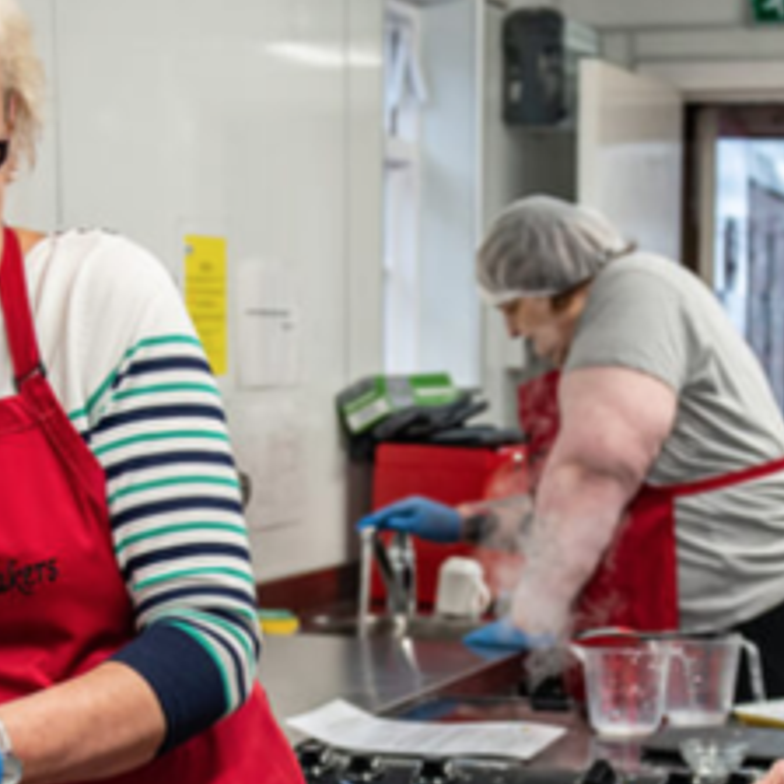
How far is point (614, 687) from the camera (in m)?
2.875
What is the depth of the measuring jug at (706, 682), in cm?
297.5
